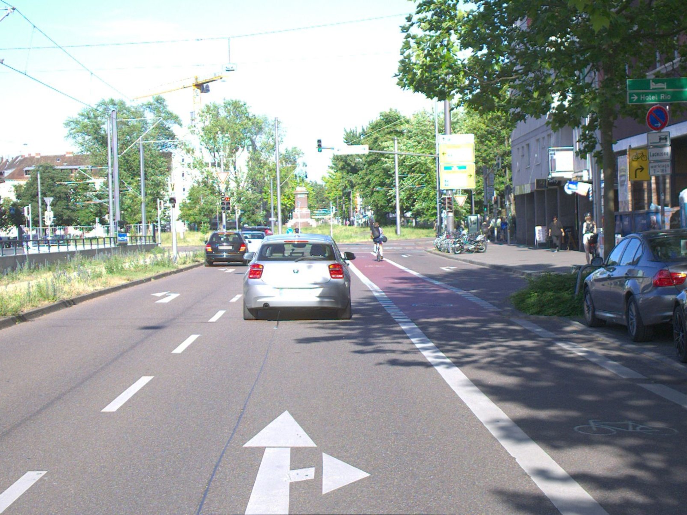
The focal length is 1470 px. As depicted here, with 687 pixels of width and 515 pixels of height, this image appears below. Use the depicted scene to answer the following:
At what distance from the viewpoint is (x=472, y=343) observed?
1953cm

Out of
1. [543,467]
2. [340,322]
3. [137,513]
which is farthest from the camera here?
[340,322]

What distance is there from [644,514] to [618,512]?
5.3 inches

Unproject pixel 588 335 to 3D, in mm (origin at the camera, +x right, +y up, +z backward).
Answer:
(3468, -1096, -20811)

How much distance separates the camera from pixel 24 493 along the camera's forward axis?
8302 mm

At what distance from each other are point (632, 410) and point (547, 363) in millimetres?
4236

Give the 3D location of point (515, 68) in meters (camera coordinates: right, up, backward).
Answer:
(2.90, 3.18, -24.95)

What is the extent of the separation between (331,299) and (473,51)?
7.15 meters

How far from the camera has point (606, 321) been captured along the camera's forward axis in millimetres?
21630

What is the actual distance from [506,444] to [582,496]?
191 centimetres

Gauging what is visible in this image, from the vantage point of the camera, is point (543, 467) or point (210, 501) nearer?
point (210, 501)

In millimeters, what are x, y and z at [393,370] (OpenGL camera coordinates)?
(533, -1199, -15739)

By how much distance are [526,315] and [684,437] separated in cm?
1404

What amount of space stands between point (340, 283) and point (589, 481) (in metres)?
14.2

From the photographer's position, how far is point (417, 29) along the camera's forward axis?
24.5m

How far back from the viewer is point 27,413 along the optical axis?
1184cm

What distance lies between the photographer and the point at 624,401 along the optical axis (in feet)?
42.9

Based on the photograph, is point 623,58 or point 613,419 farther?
point 623,58

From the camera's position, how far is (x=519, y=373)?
15.5 m

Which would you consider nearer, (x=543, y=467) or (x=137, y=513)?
(x=137, y=513)

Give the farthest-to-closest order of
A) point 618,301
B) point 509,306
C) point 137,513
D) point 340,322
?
point 509,306 → point 340,322 → point 618,301 → point 137,513

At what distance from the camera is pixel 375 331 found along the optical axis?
21.4m

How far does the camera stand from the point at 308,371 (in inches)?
605
